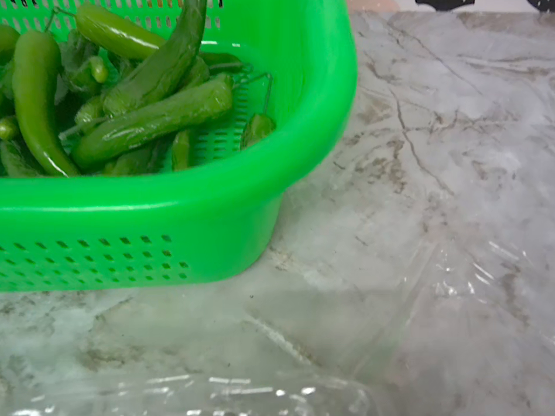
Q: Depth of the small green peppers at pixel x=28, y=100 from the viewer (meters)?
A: 0.23 m.
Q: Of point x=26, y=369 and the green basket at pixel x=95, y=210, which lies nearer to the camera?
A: The green basket at pixel x=95, y=210.
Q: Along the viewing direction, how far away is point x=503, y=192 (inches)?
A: 9 in.
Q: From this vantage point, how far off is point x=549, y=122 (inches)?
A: 10 in.
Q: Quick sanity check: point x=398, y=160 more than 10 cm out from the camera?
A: Yep.
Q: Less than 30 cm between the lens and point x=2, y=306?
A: Yep.
